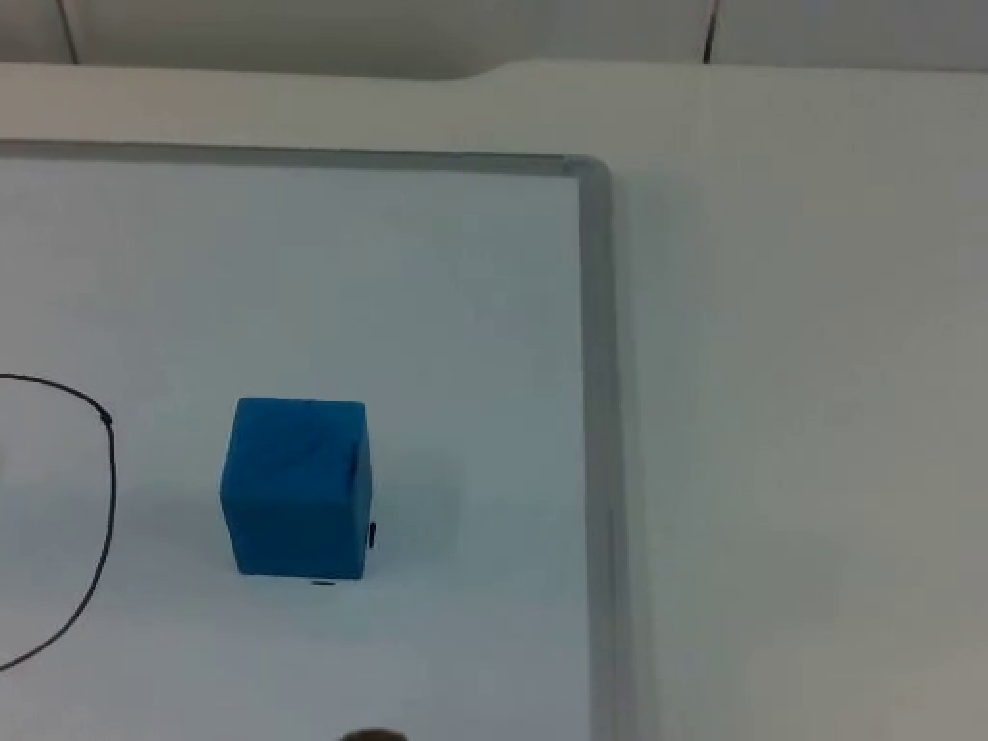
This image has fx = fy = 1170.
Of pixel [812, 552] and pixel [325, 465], pixel [325, 465] is higher.
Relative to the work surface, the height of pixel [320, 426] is 2.1 inches.
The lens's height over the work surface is 15.0 inches.
